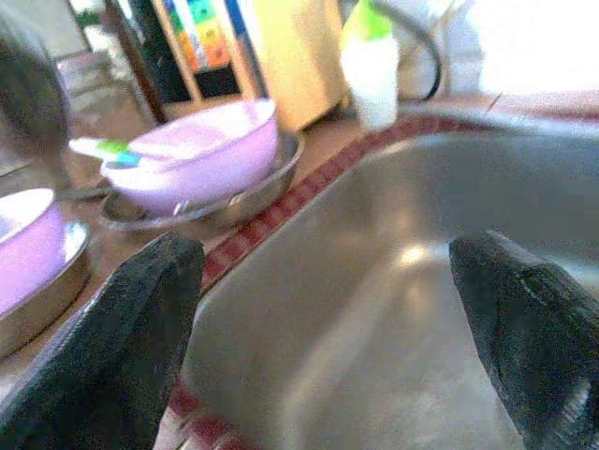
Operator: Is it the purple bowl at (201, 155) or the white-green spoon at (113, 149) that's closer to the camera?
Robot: Pretty sure it's the purple bowl.
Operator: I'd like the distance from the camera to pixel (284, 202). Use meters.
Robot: Its depth is about 0.301 m.
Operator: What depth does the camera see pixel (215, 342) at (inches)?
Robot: Its depth is about 9.3 in.
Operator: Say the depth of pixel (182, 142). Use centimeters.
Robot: The camera is 34.8 cm from pixel (182, 142).
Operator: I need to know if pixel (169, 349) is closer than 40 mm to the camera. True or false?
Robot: False
